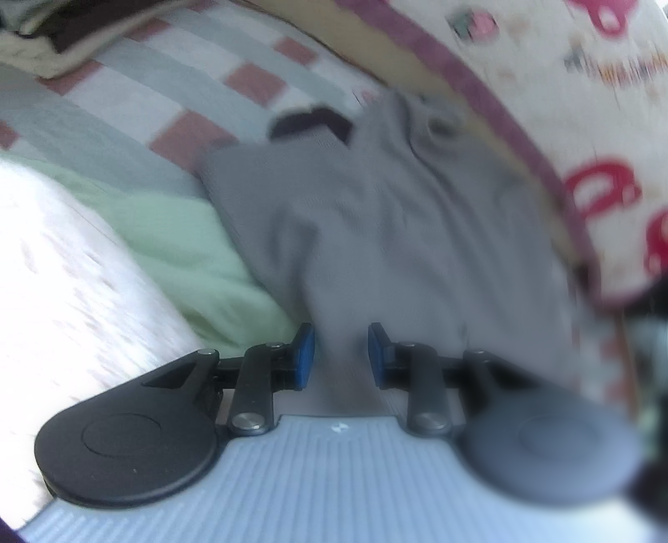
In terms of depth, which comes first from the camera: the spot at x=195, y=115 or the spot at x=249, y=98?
The spot at x=195, y=115.

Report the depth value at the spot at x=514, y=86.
~0.388 m.

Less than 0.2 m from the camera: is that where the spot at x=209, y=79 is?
No.

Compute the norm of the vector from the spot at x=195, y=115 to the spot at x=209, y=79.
~0.073 m.

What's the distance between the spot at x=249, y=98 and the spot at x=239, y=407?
~0.369 m.

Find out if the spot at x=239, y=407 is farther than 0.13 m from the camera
No.

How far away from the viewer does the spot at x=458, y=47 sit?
~0.374 m.

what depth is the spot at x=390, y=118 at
~0.439 m.

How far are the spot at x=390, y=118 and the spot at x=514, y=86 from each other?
~0.224 m.

